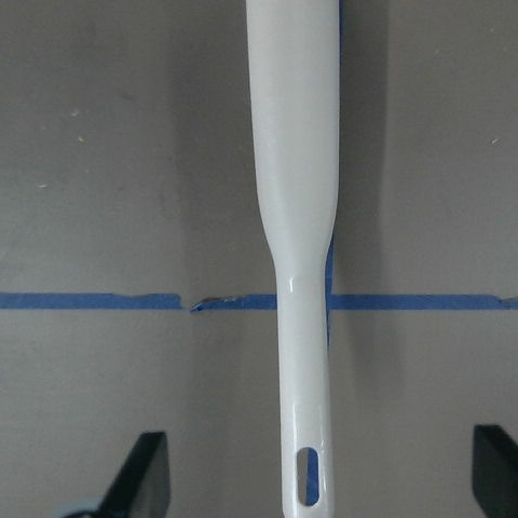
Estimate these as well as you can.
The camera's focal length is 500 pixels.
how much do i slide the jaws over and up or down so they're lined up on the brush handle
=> Needs 0.3 inches to the left and 5.8 inches up to point at the brush handle.
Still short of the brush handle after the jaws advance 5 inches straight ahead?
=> no
